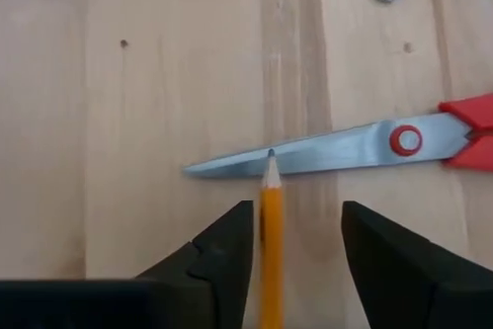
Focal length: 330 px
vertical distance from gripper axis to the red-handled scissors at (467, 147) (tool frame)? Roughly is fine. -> Up by 0.02 meters
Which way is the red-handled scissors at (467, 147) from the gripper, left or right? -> Right
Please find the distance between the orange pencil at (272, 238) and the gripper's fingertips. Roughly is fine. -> Approx. 0.01 meters
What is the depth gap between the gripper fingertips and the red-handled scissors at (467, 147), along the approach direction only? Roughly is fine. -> Approx. 0.01 meters
